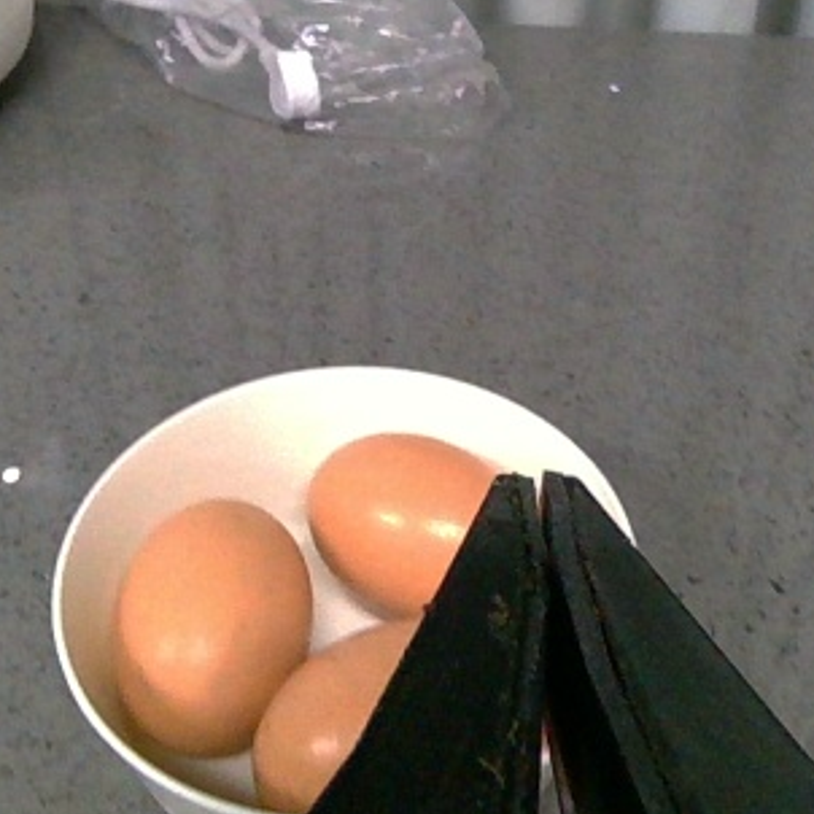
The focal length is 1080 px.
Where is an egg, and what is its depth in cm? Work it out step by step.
Location: (216, 610)
Edge pixels: (214, 499), (214, 756)
Span in pixels = 756 - 499 = 257 px
Actual span: about 5.2 cm
Distance from the camera = focal length * actual span / span in pixels = 1080 * 5.2 / 257 = 21.9 cm
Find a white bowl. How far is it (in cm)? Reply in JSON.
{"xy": [252, 443], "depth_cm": 26.0}
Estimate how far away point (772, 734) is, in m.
0.067
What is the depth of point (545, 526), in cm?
9.1
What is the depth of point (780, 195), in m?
0.455
